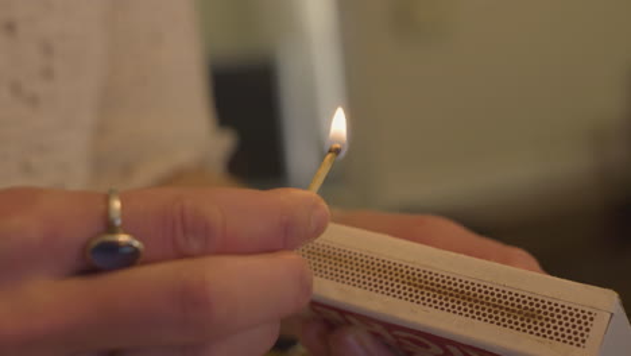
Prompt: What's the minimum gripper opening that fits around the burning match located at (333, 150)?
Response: 4 mm.

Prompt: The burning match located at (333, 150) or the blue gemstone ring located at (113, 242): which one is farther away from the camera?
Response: The burning match.

